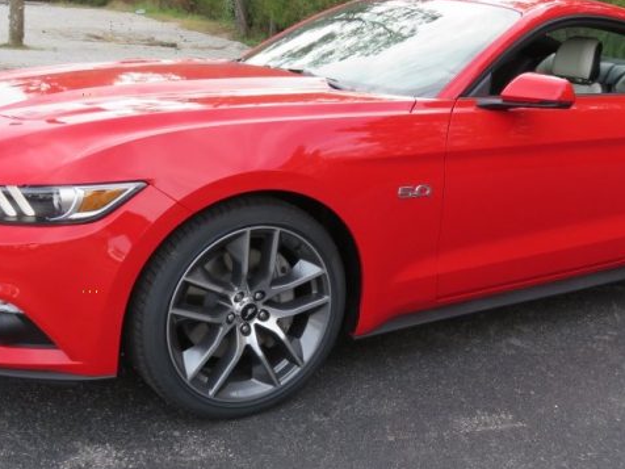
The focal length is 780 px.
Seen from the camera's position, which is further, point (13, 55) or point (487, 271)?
point (13, 55)

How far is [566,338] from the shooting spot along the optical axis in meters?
3.55

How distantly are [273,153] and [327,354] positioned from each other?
0.81 meters

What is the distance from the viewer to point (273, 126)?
2.60 meters

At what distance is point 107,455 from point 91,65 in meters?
1.82

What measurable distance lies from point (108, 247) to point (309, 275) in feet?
2.38

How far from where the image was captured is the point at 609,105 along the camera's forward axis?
3.39 m

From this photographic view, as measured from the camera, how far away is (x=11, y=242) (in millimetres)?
2283

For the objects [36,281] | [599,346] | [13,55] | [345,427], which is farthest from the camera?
[13,55]

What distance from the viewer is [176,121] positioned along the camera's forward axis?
2506mm

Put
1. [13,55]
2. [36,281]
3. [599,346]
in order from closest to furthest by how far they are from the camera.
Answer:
[36,281] < [599,346] < [13,55]

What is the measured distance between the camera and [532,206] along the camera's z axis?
126 inches

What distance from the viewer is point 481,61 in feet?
10.1

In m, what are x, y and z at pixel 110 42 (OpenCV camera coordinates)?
(-5.78, -5.52, 22.71)

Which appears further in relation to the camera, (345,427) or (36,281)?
(345,427)

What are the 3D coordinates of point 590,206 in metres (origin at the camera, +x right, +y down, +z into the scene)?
(1.22, -0.12, 3.39)

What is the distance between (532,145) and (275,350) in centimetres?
130

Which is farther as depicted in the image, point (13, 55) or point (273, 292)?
point (13, 55)

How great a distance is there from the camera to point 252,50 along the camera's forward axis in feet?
13.9

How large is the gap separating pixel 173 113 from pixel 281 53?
1.49 metres

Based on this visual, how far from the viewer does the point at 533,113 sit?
3083mm

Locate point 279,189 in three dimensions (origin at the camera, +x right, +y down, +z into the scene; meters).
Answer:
(-0.11, -0.15, 2.58)

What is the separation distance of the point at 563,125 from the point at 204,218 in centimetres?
159
